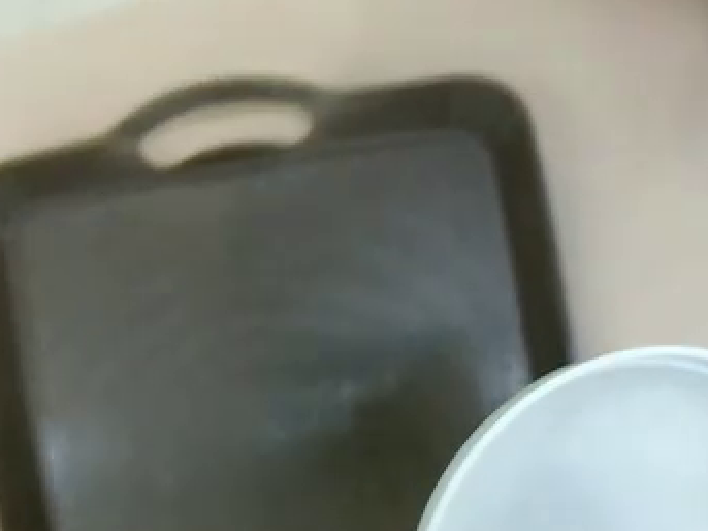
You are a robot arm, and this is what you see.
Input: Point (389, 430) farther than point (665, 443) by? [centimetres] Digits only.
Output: 19.9
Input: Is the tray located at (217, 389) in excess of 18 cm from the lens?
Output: yes
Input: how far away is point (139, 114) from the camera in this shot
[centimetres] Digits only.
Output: 34.5
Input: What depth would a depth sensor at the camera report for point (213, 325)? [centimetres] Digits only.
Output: 35.1
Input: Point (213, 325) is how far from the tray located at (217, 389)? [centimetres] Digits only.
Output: 3.0
